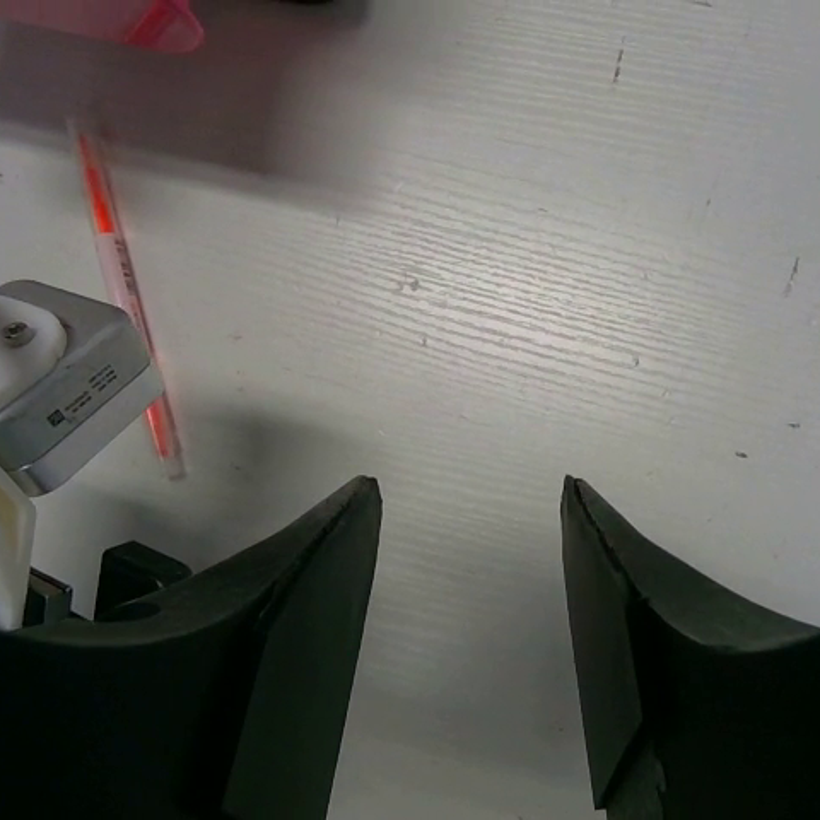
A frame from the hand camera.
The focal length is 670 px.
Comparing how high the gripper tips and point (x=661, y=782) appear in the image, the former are higher.
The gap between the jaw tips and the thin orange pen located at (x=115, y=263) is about 0.207 m.
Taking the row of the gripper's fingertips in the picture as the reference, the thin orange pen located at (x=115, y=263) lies above it.
